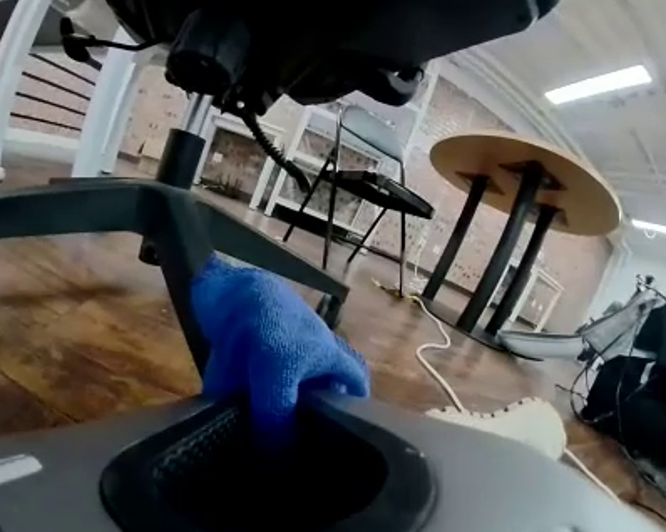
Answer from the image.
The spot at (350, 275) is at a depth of 1.13m.
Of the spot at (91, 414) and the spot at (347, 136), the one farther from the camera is the spot at (347, 136).
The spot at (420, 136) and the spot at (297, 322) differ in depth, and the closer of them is the spot at (297, 322).
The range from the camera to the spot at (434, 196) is 3.13m.
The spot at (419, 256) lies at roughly 3.20m from the camera.
